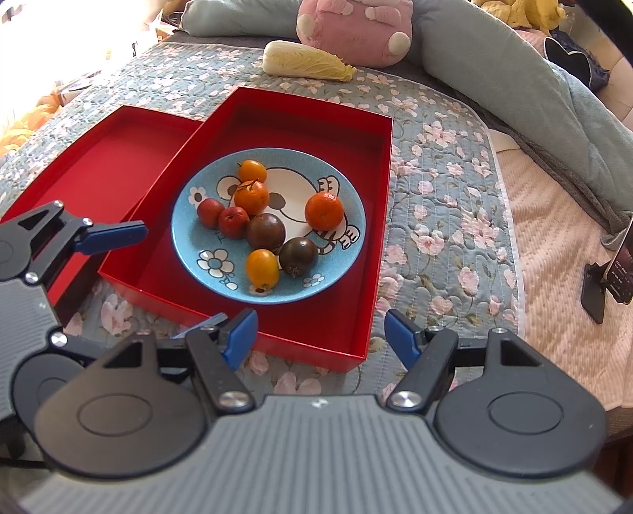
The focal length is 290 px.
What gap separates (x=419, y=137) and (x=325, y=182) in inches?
9.28

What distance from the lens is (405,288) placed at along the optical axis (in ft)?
0.990

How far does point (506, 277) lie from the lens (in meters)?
0.320

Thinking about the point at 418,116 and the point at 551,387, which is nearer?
the point at 551,387

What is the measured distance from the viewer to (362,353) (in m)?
0.202

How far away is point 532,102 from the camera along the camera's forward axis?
50.1 cm

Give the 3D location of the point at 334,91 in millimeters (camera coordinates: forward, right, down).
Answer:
(537, 27, -305)

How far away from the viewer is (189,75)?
21.67 inches

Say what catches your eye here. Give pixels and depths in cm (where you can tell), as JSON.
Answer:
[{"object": "pink plush", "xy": [356, 28], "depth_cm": 57.4}, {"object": "napa cabbage", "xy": [308, 60], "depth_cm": 53.1}, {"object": "stand", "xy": [593, 296]}, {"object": "red box", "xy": [379, 221], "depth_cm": 29.2}, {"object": "blue cartoon plate", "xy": [347, 253], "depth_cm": 29.2}]

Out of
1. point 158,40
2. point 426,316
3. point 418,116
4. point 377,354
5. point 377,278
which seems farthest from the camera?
point 158,40

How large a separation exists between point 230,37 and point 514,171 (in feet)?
2.871

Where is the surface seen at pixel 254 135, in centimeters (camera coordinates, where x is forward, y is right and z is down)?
(41.2, -9.9, -16.1)

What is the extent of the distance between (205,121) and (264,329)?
25.6 cm

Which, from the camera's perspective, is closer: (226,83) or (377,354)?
(377,354)

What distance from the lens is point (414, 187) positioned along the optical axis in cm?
39.2

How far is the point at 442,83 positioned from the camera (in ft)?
2.287

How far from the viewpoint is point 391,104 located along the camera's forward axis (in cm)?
53.2

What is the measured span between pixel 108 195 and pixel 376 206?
35.5 centimetres
